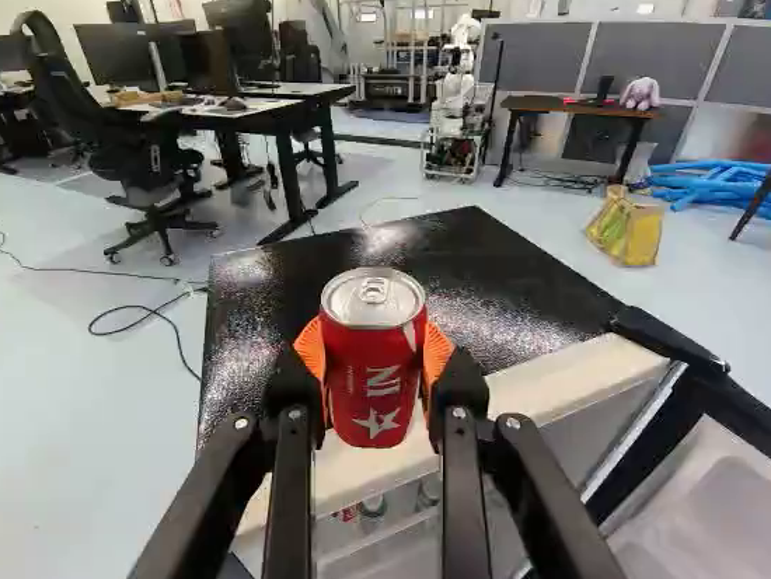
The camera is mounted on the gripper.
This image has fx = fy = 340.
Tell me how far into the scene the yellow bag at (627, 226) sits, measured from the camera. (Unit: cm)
Close to 183.6 centimeters.
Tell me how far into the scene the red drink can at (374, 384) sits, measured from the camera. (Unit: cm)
Close to 17.5 centimeters.
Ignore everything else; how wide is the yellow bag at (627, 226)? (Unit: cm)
38.1 centimeters
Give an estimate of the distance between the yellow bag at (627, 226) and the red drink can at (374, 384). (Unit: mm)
approx 2198 millimeters
